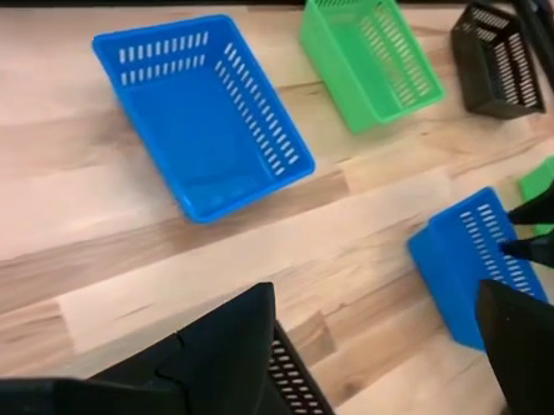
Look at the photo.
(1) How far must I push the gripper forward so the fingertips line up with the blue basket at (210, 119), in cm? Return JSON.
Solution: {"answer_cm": 28.6}
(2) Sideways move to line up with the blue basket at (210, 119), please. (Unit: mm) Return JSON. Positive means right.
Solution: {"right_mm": -128}
